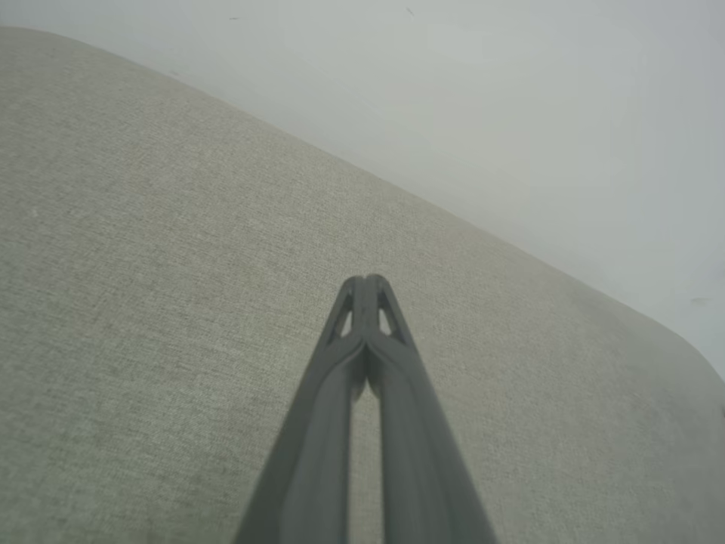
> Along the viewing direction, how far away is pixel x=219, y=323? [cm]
21.5 cm, roughly.
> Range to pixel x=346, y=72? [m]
It's roughly 0.525 m from the lens.
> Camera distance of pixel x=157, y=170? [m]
Looks like 0.277 m.
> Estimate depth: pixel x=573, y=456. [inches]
It's roughly 10.5 in from the lens.
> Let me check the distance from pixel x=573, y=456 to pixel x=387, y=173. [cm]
Just about 47.9 cm.
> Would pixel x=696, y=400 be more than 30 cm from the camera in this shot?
Yes
